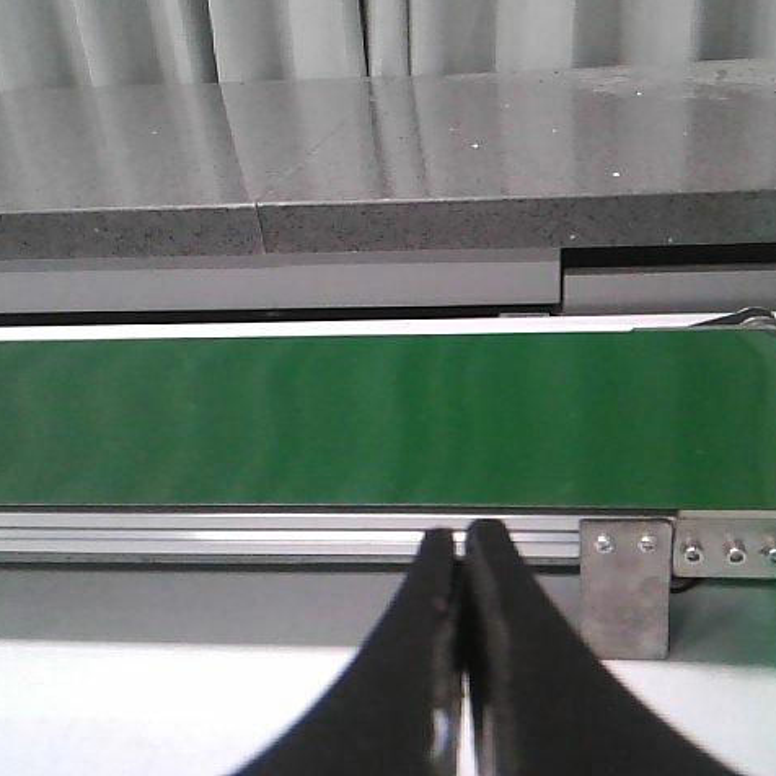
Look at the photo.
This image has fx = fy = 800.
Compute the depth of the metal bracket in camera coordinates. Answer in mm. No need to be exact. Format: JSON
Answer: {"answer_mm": 287}
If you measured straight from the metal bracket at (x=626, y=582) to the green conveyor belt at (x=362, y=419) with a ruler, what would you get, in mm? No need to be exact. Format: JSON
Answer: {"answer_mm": 130}
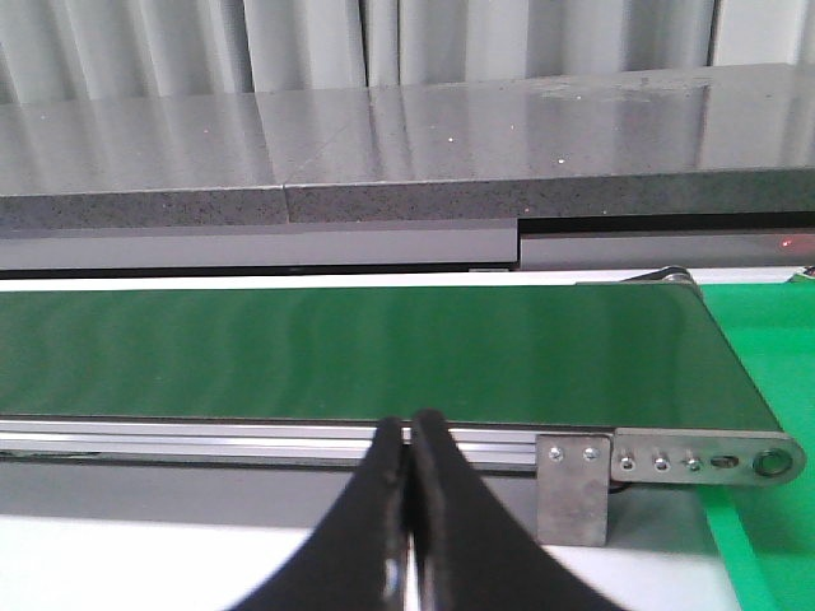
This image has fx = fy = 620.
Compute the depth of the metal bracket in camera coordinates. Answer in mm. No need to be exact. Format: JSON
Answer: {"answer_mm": 286}
